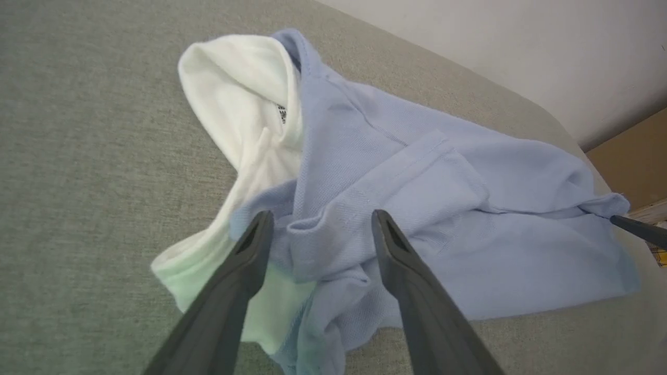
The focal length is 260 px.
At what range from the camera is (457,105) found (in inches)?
12.25

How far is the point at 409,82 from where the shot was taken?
0.956 feet

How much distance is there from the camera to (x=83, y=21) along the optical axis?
6.39 inches

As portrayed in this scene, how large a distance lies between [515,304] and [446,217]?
0.112m

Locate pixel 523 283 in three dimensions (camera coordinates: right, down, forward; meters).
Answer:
(0.165, 0.087, 0.212)

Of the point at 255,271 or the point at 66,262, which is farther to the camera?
the point at 66,262

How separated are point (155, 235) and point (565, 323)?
32.8 centimetres

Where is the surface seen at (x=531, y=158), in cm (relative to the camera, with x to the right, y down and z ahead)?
(22.7, -2.6, 28.1)

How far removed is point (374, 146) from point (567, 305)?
0.241 meters

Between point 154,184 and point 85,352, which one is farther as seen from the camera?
point 154,184

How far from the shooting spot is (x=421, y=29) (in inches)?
21.66

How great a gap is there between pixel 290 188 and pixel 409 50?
0.318 m

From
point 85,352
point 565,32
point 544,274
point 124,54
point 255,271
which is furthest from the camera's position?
point 565,32

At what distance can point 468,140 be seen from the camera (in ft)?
0.829

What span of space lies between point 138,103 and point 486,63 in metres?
0.748

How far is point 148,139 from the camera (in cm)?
13.7

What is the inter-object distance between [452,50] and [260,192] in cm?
65.3

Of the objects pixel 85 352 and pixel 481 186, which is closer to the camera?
pixel 85 352

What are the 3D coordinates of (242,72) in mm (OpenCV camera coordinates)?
(-54, -66, 156)

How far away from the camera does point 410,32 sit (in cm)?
55.4

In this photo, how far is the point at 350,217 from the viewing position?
0.134 meters

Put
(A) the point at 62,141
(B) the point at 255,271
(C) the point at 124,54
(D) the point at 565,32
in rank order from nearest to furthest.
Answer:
1. (B) the point at 255,271
2. (A) the point at 62,141
3. (C) the point at 124,54
4. (D) the point at 565,32

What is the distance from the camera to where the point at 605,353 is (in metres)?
0.229
